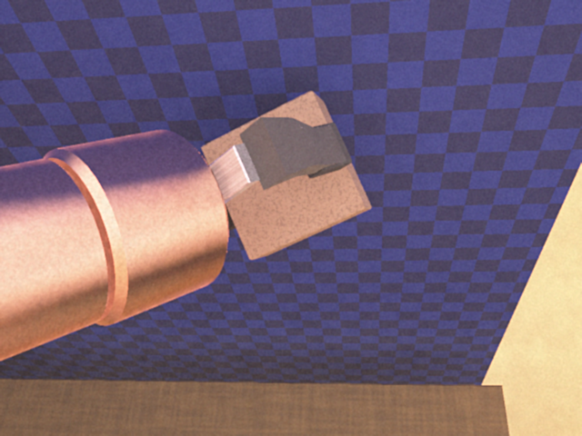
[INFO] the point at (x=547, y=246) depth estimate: 129.1cm.
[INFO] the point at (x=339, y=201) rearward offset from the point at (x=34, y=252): 9.9cm.
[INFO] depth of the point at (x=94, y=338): 63.4cm.
